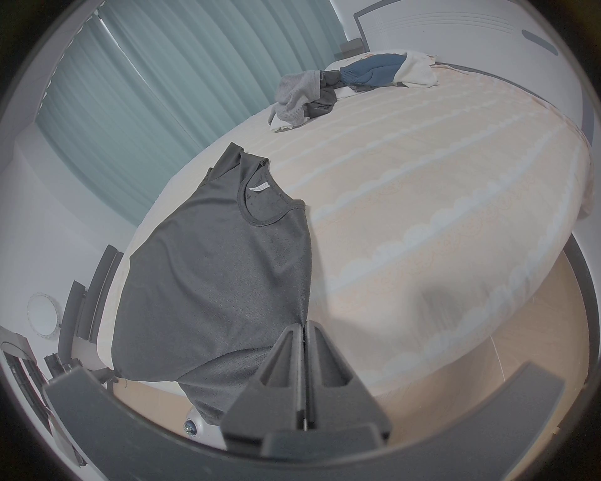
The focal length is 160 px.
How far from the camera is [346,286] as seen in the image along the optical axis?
0.393ft

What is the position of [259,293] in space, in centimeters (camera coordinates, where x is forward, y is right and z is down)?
(14.2, -3.7, 4.9)

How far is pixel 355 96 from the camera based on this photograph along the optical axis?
0.37 meters

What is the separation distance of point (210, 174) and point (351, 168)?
1.213ft

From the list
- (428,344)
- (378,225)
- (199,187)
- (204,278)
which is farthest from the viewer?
(199,187)

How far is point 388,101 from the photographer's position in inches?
10.80

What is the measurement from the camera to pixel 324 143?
258 millimetres

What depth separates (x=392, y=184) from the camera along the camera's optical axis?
0.15m

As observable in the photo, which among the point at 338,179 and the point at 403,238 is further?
the point at 338,179

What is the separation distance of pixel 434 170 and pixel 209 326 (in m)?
0.29

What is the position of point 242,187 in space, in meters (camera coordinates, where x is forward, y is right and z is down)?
(0.276, -0.105, -0.097)

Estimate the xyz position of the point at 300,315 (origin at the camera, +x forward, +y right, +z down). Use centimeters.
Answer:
(11.4, 0.0, 5.6)

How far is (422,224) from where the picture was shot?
114 mm

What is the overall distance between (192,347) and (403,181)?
0.944ft

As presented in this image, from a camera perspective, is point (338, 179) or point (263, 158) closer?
point (338, 179)

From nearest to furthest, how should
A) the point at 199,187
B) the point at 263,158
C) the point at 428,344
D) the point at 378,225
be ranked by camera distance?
the point at 428,344, the point at 378,225, the point at 263,158, the point at 199,187

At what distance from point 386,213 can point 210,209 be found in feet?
0.94

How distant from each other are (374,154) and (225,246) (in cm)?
23.1

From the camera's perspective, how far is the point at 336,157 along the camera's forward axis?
0.22m

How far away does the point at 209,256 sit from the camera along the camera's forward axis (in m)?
0.20

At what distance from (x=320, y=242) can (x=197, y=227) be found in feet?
0.77

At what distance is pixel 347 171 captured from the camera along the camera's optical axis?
0.631ft

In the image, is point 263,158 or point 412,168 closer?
point 412,168
